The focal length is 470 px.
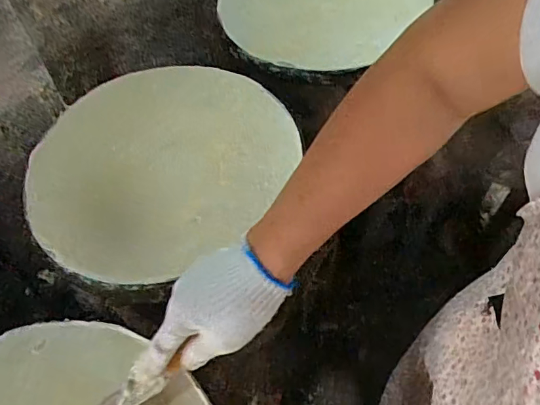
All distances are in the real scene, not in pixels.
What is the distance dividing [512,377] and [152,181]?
1.623 ft

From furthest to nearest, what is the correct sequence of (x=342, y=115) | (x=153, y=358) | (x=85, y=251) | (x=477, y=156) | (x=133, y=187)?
(x=477, y=156) > (x=133, y=187) > (x=85, y=251) > (x=153, y=358) > (x=342, y=115)

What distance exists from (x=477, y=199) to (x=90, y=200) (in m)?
0.88

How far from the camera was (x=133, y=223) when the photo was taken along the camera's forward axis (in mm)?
606

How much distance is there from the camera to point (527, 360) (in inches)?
9.92

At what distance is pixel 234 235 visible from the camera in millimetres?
577

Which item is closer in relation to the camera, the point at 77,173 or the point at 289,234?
the point at 289,234

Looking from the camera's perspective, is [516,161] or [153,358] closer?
[153,358]

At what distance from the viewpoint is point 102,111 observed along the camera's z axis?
2.382 ft

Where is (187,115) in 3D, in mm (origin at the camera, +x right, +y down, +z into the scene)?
(-128, -134, 726)

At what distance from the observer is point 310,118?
0.81 m

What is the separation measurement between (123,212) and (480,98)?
443 millimetres

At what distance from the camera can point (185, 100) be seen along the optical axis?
73.8 centimetres

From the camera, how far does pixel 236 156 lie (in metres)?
0.66

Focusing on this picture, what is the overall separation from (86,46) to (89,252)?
54.8 centimetres

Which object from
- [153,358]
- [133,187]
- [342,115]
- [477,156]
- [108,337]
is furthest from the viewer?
[477,156]

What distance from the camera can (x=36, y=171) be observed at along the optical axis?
65.0 cm

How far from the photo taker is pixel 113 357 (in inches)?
20.02

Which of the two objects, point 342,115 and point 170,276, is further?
point 170,276

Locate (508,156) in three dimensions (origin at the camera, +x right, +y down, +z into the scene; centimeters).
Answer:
(51.1, -9.9, 101.1)

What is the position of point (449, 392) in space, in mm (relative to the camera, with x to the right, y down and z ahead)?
(179, 190, 472)

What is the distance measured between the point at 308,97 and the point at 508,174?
1.754 feet

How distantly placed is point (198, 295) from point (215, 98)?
0.40 metres
